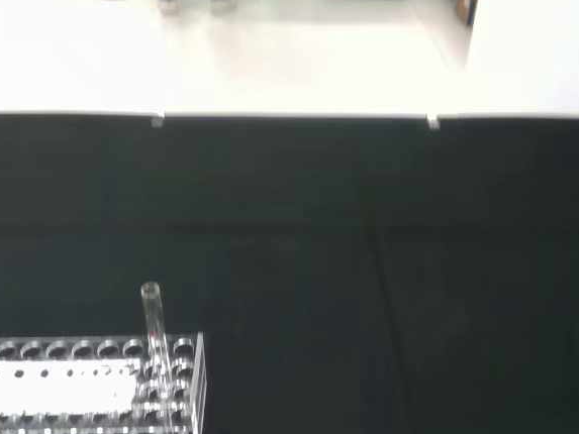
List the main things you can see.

Test tube, clear rack, black surface, white surface

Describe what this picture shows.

A clear glass test tube stands in a transparent rack on a black surface, with a bright white area beyond it.

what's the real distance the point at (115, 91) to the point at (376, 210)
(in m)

1.046m

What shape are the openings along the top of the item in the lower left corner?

The openings are round.

